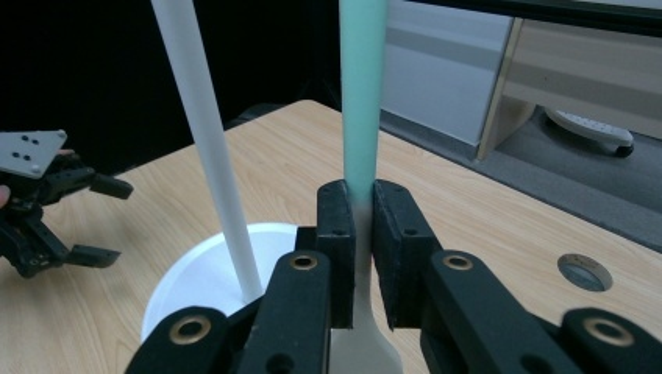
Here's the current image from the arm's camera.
Question: depth from camera for the point at (149, 314)
Answer: Approximately 12.6 inches.

Question: What's the difference between how far the pole seen at (206, 139) is and how far the point at (476, 279) is from the camera? Don't guess: give "can't see it" if it isn't shown.
Answer: The pole seen at (206, 139) is farther by 5.6 inches.

